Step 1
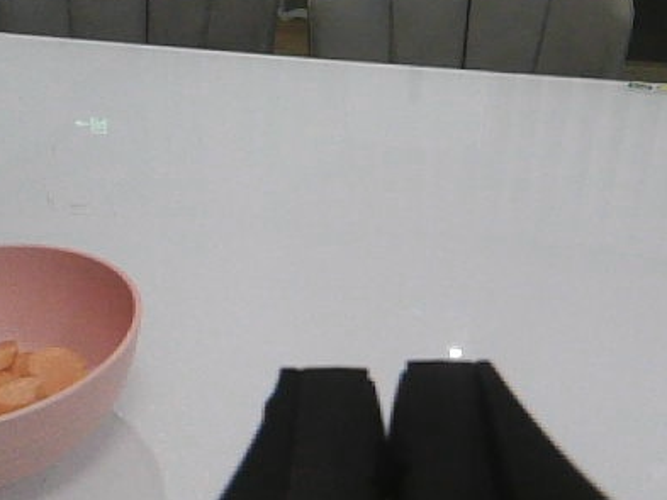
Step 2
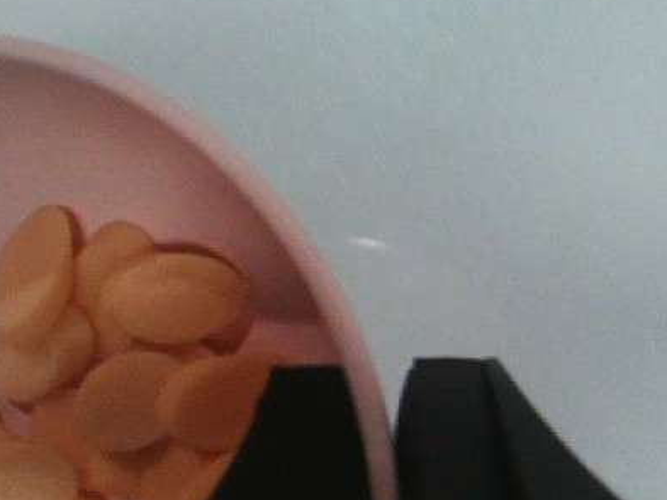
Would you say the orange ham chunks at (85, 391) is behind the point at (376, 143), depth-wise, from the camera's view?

nope

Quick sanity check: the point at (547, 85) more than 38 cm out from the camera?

nope

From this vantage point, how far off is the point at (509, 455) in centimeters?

8.9

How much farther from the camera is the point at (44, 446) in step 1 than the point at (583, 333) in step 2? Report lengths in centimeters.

12.3

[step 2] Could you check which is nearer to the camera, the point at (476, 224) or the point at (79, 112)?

point at (79, 112)

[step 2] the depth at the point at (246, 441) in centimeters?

9.6

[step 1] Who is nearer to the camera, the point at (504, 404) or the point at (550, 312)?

point at (504, 404)

